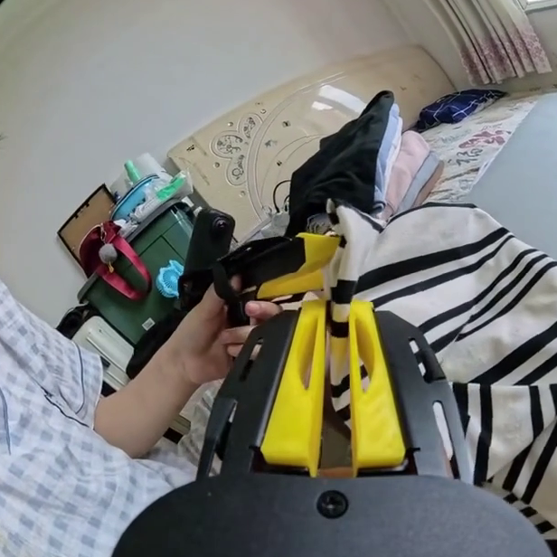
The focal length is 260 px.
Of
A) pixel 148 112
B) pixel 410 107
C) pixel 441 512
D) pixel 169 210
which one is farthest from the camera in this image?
pixel 410 107

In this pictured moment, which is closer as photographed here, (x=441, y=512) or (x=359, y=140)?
(x=441, y=512)

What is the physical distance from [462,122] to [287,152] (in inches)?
34.09

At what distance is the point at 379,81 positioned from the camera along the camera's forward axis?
1.248 meters

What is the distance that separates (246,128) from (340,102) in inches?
21.06

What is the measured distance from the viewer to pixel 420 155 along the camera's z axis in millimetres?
541

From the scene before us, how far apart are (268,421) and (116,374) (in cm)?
92.1

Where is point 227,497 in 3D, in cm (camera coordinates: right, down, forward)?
(-1.4, 4.7, 4.3)

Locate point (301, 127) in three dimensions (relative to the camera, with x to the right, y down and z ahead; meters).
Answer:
(0.083, -0.763, 1.182)

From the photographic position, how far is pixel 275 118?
45.95 inches

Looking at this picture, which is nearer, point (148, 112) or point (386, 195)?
point (386, 195)

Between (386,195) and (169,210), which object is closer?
(386,195)

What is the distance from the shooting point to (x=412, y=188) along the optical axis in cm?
50.7

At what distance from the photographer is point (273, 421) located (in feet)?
0.214

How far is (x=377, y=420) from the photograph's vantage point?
2.34 inches

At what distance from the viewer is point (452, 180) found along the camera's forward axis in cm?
52.4

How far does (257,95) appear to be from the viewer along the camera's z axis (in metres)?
1.162

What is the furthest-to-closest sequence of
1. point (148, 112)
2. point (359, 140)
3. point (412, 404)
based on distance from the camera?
point (148, 112) → point (359, 140) → point (412, 404)

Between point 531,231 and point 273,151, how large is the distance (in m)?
1.145

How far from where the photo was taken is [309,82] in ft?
3.920

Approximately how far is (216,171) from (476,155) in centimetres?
103.2

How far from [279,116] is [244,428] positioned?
1.397 meters

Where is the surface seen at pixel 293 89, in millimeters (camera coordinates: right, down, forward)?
(26, -1011, 1183)
